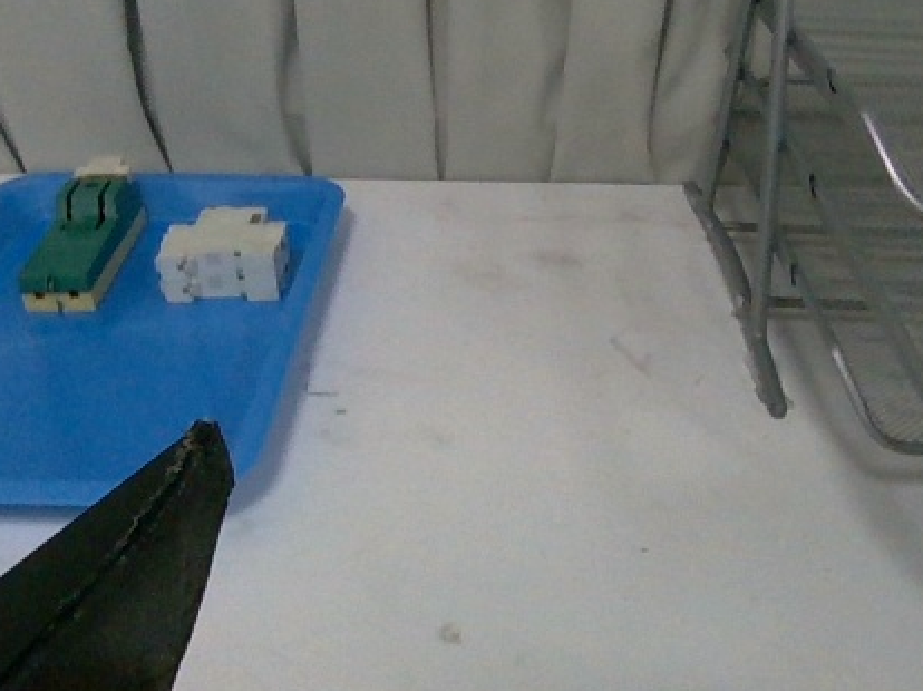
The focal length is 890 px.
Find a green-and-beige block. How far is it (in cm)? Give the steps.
Position in the image: (81, 246)
Edge pixels: (49, 228), (123, 265)
Size in the image = √((123 - 49)² + (265 - 228)²) = 83 px
Physical size ≈ 5.4 cm
Distance = focal length · physical size / size in the image = 890 · 5.4 / 83 = 57.9 cm
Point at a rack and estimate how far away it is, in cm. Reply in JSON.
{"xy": [783, 150], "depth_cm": 51.2}
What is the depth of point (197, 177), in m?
0.688
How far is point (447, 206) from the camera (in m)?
0.723
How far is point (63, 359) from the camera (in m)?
0.531
